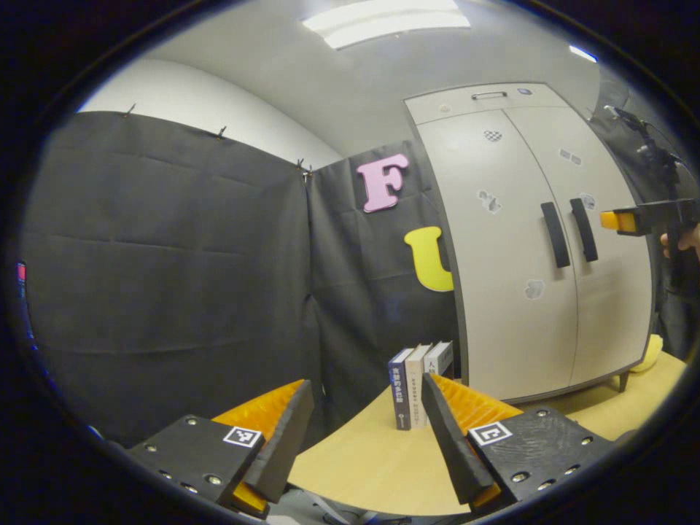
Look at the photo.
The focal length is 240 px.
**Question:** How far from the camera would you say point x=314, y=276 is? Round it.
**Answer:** Point x=314, y=276 sits about 126 centimeters away.

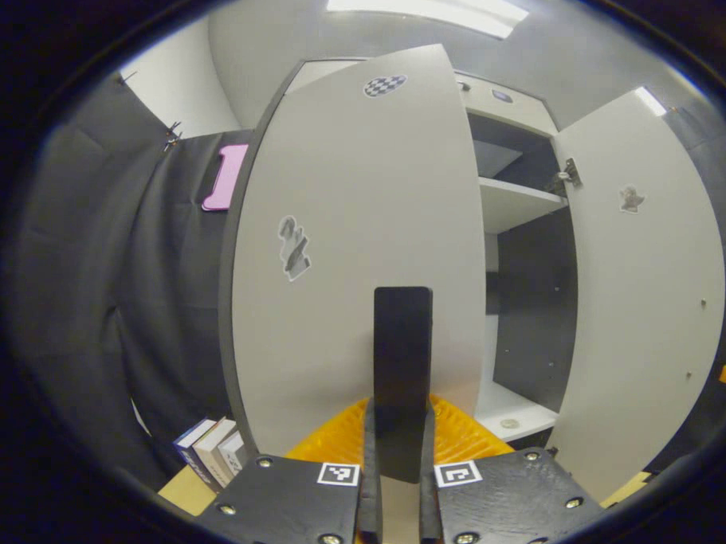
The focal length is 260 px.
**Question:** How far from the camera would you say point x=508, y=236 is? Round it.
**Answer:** Point x=508, y=236 sits about 57 centimeters away.

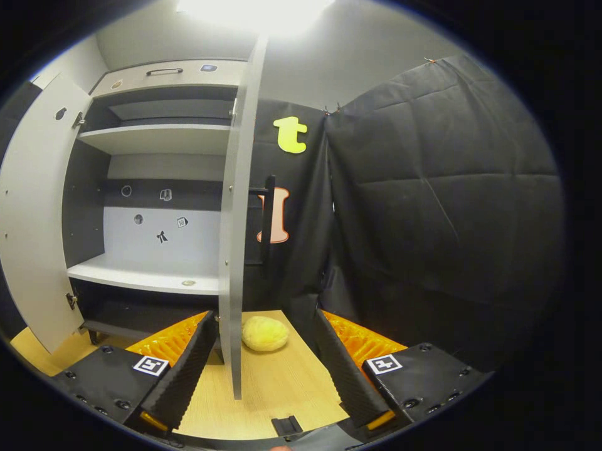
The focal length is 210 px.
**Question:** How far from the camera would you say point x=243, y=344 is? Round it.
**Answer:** Point x=243, y=344 sits about 55 centimeters away.

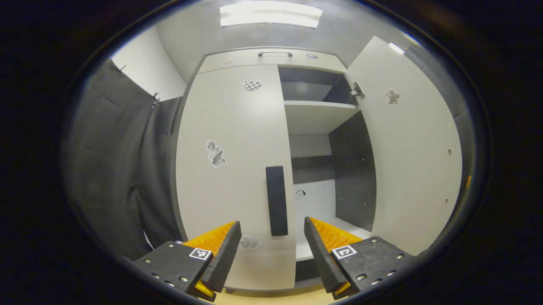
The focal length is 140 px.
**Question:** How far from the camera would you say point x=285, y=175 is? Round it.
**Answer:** Point x=285, y=175 sits about 26 centimeters away.

